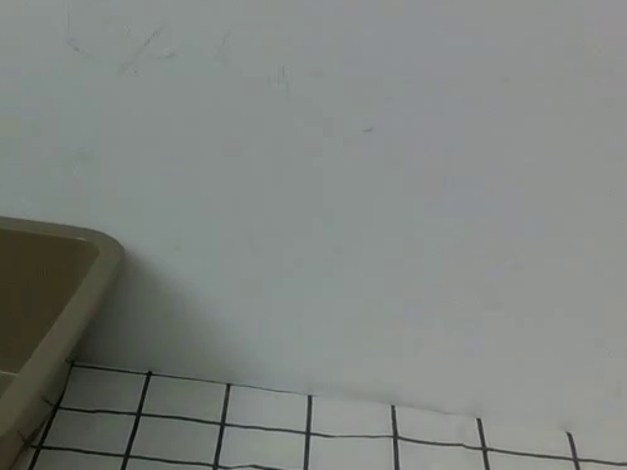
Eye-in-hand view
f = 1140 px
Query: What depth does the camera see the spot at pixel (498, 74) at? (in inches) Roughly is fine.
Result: 23 inches
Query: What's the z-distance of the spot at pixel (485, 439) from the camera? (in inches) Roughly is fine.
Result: 26 inches
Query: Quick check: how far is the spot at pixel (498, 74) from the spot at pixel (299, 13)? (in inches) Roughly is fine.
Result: 4 inches
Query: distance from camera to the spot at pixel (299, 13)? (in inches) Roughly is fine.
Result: 23 inches
